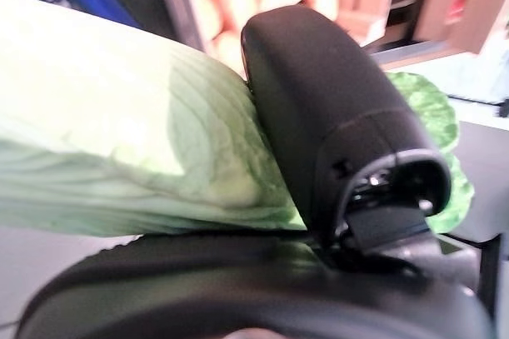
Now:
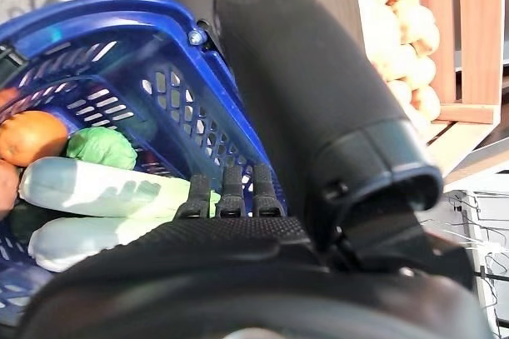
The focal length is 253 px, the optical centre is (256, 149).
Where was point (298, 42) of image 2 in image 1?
moved
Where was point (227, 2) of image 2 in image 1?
moved
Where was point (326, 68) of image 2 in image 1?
moved
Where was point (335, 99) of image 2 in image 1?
moved
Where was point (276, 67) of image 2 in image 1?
moved
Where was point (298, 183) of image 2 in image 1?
on the gripper
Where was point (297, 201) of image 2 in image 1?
on the gripper
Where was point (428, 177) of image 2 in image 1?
on the gripper
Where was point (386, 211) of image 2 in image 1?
on the gripper
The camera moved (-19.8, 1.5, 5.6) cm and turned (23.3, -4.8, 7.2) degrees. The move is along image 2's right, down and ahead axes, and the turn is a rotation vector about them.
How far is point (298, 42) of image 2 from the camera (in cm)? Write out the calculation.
In image 1: it moved, so can't triangulate
Depth by eye ≈ 6.6 cm
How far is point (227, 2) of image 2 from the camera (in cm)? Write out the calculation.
In image 1: it moved, so can't triangulate
Depth by eye ≈ 8.3 cm
